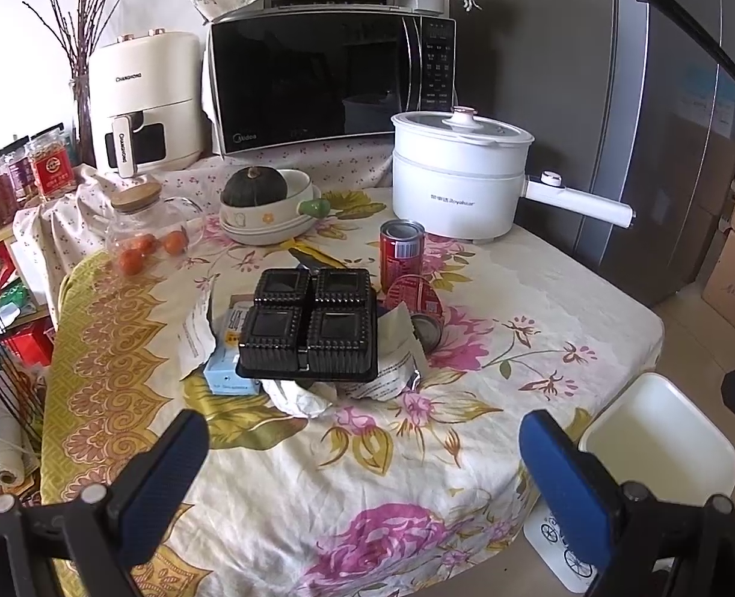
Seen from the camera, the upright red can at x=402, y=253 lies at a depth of 0.403 m.
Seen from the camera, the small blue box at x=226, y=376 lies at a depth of 0.310 m.
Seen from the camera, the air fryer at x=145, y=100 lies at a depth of 0.507 m.
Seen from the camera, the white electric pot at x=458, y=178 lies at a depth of 0.491 m.
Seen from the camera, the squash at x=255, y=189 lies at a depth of 0.510 m.
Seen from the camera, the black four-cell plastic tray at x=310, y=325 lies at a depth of 0.278 m.
